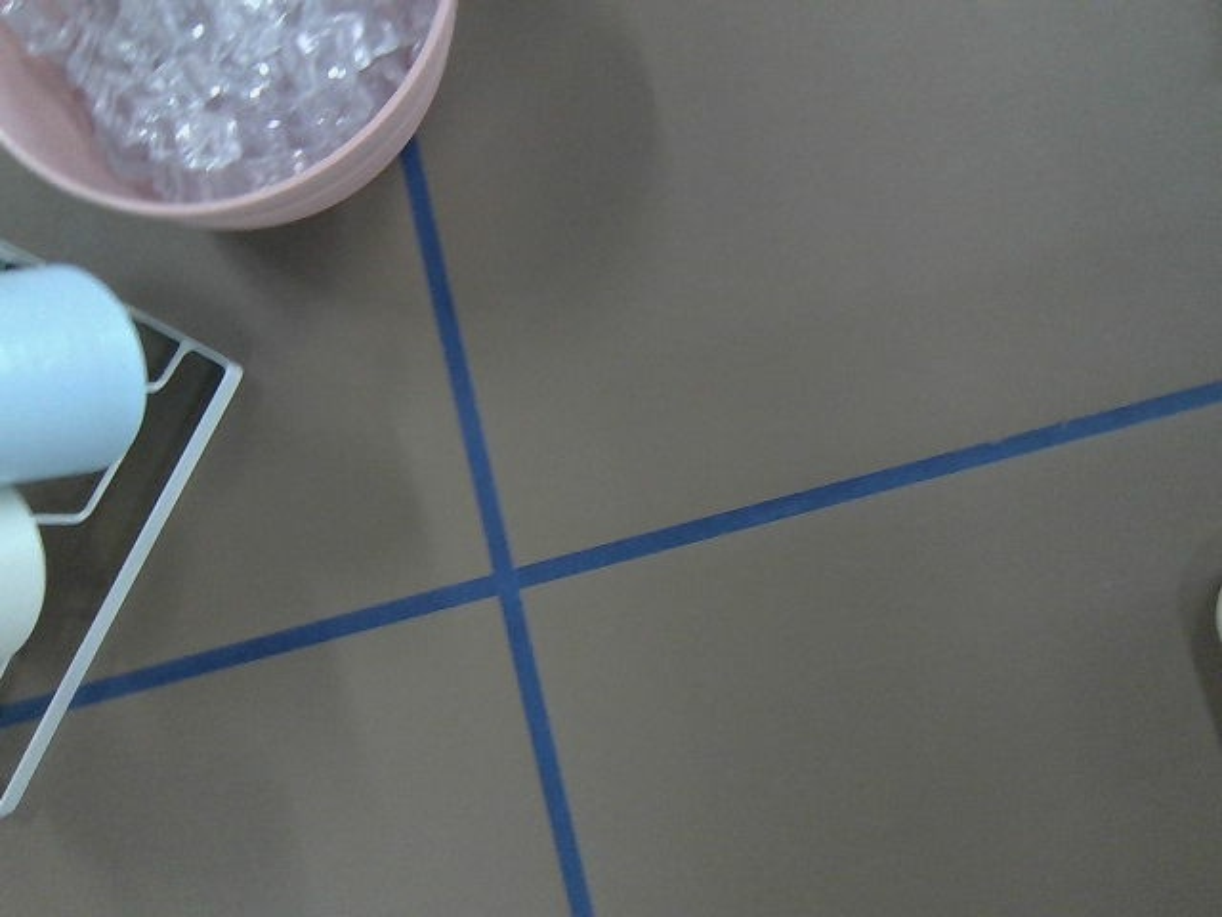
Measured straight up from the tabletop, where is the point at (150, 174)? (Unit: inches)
2.5 inches.

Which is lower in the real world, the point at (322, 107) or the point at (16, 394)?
The point at (322, 107).

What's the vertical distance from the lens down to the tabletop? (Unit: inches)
16.1 inches.

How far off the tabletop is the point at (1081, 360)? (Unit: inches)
0.0 inches.

